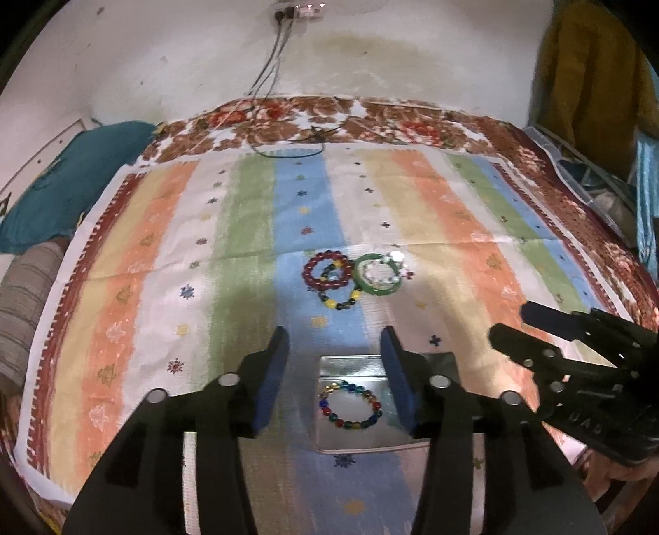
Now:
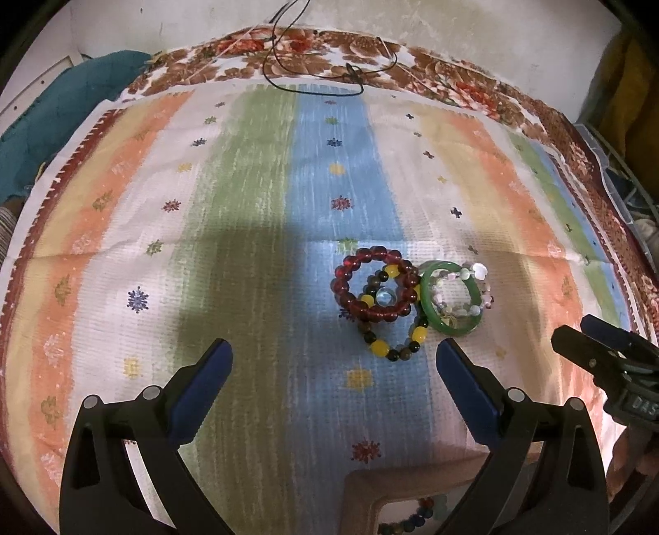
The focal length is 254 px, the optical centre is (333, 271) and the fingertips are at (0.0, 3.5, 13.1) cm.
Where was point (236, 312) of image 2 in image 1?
[248, 293]
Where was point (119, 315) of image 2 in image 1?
[174, 301]
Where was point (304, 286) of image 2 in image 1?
[286, 276]
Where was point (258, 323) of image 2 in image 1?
[260, 298]
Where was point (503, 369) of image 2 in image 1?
[424, 315]
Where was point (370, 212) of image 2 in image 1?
[325, 232]
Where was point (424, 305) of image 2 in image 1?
[358, 279]
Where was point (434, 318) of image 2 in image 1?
[366, 286]
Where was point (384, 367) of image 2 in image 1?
[334, 314]
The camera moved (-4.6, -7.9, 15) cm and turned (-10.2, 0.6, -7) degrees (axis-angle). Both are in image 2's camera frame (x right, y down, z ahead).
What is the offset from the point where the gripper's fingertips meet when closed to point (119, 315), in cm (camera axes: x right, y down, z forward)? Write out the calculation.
Match in image 1: (174, 301)
Lens distortion: too large to triangulate
Depth by eye ≈ 16.4 cm
Right of the camera ≈ -19.2 cm
Down from the camera ≈ 3.9 cm
From the fingertips = (right, down, depth) - fingertips = (-19.2, 3.9, 16.4) - (0.0, 3.5, 13.1) = (-19.2, 0.4, 3.3) cm
Would closing now pinch that exact spot? no
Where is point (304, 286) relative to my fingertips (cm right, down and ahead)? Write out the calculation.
Match in image 1: (286, 276)
Lens distortion: small
Without the rotation = (286, 276) rotated by (10.2, -0.6, 7) degrees = (285, 224)
Disparity in y = 224 - 286 = -62 px
Pixels from centre = 224 - 271 = -47 px
Depth = (focal length × move down - pixels from centre × move ahead) / disparity = (254 × (-7.9) - (-47) × 15) / (-62) = (-2006.6 - (-705)) / (-62) = -1301.6 / (-62) = 21.0 cm
Right of the camera = (x - centre x) × depth / focal length = (304 - 333) × 21.0 / 254 = -2.4 cm
Down from the camera = (y - centre y) × depth / focal length = (286 - 271) × 21.0 / 254 = 1.2 cm
From the fingertips = (right, down, depth) - fingertips = (-2.4, 1.2, 21.0) - (0.0, 3.5, 13.1) = (-2.4, -2.3, 7.9) cm
Would closing now pinch that exact spot? no
